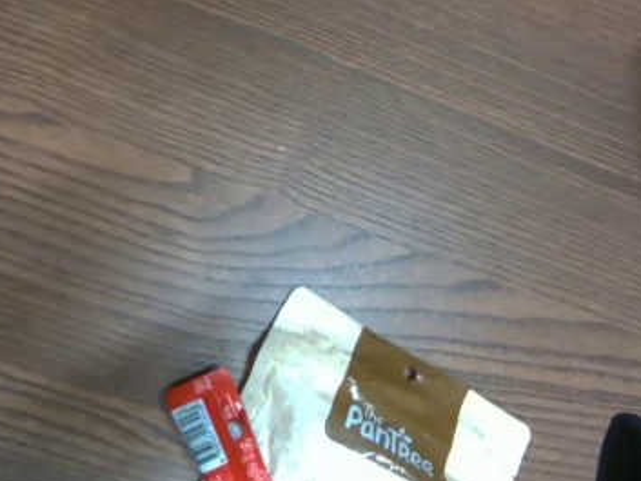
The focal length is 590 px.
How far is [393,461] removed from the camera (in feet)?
0.947

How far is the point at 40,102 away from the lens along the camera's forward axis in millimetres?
289

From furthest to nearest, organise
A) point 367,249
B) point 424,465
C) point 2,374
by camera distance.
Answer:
point 367,249 > point 424,465 > point 2,374

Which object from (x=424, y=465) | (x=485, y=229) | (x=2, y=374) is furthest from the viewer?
(x=485, y=229)

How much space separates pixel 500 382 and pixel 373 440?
0.093 metres

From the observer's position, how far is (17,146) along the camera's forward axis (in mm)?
283

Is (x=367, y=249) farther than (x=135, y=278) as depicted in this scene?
Yes

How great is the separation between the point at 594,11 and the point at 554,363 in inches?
8.90

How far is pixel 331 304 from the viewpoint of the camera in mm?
317

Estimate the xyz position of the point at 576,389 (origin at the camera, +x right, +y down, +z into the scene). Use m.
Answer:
(0.147, 0.086, 0.352)

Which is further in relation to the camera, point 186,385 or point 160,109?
point 160,109

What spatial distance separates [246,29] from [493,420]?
25.4 cm

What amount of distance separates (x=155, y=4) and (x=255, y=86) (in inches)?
2.72

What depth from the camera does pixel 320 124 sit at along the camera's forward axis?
1.080 ft

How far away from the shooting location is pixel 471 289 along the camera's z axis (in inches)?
13.46

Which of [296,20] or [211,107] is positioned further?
[296,20]

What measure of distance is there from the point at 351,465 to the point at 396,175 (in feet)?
0.515

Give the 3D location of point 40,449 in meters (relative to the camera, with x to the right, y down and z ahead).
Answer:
(-0.133, 0.099, 0.269)

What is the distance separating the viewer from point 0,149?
11.05 inches

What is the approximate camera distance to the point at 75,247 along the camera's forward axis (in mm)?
285

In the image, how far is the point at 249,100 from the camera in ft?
1.048

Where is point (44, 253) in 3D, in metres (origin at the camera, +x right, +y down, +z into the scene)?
(-0.136, 0.006, 0.280)

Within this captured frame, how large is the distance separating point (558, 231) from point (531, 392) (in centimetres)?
9.7
